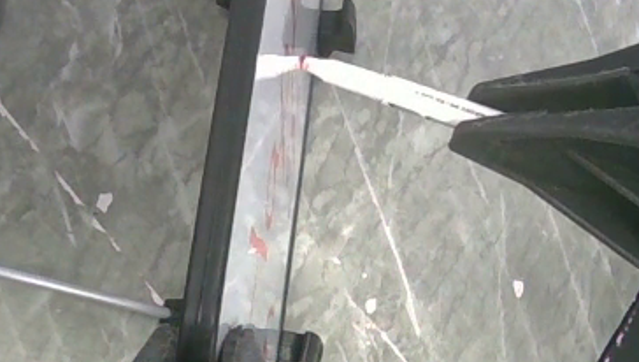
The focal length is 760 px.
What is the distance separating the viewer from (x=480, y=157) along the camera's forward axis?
0.257 metres

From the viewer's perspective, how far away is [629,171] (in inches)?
9.30

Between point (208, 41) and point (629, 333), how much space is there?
31.4 centimetres

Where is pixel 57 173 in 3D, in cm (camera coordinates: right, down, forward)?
(-10.6, -0.3, 29.6)

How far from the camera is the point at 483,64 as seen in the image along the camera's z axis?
46.5 centimetres

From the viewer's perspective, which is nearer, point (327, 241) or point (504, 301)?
point (327, 241)

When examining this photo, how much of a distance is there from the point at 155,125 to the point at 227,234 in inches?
8.01

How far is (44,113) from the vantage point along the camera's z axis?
30.0 centimetres

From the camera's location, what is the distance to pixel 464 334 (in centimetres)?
40.3

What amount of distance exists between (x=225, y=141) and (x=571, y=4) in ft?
1.457

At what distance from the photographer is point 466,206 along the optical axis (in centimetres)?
42.7

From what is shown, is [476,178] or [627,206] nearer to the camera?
[627,206]

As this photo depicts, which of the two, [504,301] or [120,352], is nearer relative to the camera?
[120,352]

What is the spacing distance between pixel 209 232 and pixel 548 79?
0.151 m

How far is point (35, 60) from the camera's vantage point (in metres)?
0.304

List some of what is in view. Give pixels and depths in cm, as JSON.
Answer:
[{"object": "marker", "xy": [383, 90], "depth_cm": 25.6}]

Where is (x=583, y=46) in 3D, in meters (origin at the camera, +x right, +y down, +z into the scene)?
(0.171, -0.086, 0.527)

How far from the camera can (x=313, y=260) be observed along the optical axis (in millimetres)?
358
